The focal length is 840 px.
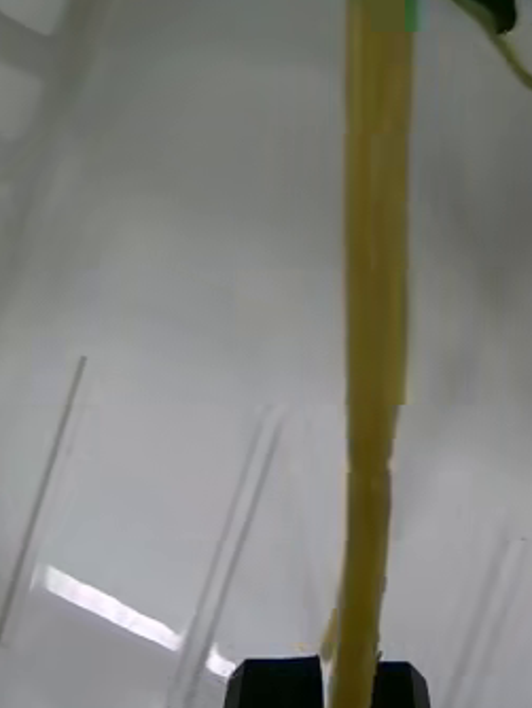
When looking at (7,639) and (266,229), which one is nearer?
(266,229)

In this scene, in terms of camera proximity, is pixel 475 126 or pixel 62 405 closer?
pixel 475 126

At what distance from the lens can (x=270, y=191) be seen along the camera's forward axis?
19.4 centimetres

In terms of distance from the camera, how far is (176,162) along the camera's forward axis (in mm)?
200

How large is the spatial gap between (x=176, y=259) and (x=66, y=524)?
7.1cm

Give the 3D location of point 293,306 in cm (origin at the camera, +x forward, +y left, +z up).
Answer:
(19.4, -0.7, 1.1)

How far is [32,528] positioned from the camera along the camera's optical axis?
0.216 m

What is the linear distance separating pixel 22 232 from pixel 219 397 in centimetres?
6.5

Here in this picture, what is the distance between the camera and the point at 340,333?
0.191 meters

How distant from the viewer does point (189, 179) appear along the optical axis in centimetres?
19.9

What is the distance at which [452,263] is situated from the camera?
18.3cm

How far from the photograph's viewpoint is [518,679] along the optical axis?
18.5cm

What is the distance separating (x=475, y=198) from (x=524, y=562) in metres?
0.081

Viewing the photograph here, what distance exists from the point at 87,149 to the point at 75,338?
0.153 ft

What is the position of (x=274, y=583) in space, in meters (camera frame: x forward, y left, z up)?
(0.199, -0.002, -0.053)

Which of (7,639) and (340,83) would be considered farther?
(7,639)

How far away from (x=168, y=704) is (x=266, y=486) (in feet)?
0.191

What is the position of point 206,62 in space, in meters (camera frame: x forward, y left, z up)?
(0.196, 0.014, 0.070)

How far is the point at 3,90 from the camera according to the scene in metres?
0.188

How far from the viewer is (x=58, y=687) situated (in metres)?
0.217
